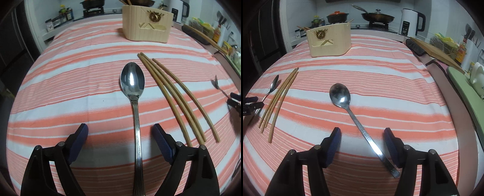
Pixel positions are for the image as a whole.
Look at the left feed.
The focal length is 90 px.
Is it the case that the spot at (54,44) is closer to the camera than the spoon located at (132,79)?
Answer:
No.
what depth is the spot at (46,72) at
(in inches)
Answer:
7.5
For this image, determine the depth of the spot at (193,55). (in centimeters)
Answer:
22.9
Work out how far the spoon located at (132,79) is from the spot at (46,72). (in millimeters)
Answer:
232
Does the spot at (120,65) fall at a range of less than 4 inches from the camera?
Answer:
No.
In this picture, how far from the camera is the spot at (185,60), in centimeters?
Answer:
20.5
